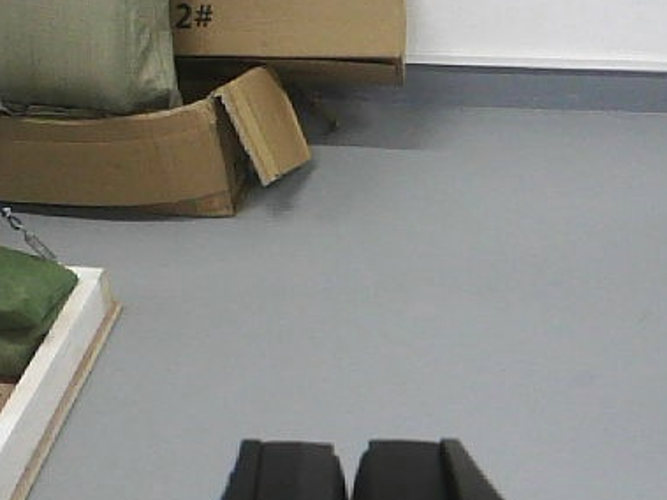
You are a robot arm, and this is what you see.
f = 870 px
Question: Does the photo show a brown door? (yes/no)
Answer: no

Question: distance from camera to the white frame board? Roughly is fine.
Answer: 1.2 m

